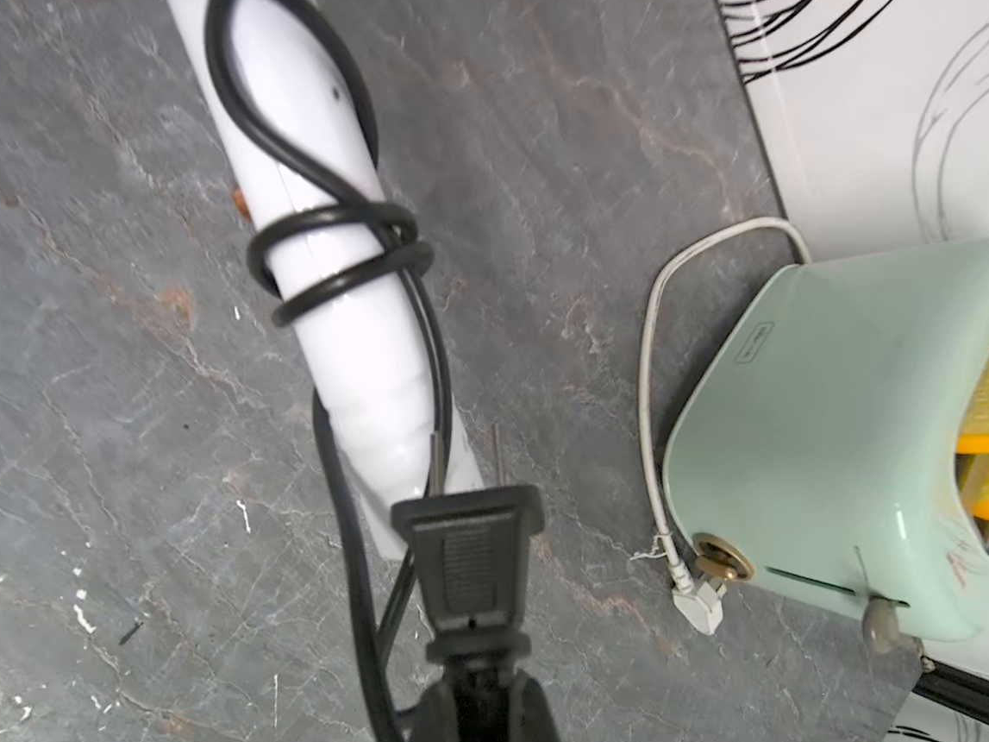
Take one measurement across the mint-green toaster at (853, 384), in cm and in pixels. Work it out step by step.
Actual size ≈ 21.9 cm
Endpoints: (826, 607), (869, 255)
Size in pixels = √((869 − 826)² + (607 − 255)²) = 355 px
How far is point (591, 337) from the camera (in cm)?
38.7
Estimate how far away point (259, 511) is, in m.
0.29
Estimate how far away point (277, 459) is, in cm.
29.0
